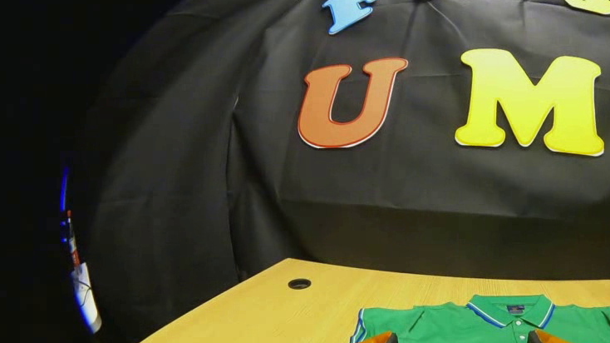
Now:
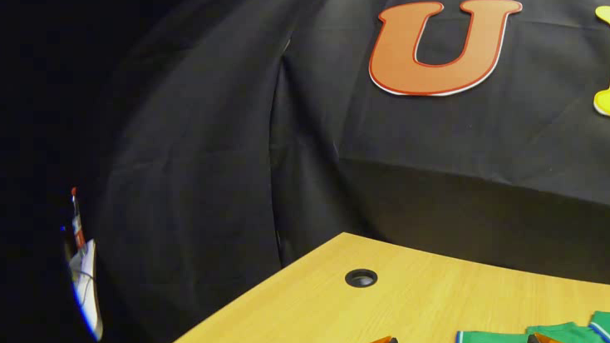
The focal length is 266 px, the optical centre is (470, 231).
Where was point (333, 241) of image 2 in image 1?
[279, 265]
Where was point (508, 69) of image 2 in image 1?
[394, 119]
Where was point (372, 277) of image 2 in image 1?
[307, 284]
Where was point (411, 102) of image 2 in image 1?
[328, 153]
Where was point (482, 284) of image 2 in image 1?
[385, 282]
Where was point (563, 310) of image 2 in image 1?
[448, 295]
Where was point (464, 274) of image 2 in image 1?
[373, 277]
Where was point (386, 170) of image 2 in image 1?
[313, 205]
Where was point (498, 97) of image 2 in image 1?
[385, 144]
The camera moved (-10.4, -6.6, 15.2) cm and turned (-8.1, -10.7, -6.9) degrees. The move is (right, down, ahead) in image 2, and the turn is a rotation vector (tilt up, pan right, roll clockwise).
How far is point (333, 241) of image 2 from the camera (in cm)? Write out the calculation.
Match in image 1: (279, 265)
Lens distortion: too large to triangulate
Depth: about 48.0 cm
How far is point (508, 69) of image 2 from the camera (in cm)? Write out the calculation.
Match in image 1: (394, 119)
Lens distortion: too large to triangulate
Depth: about 37.2 cm
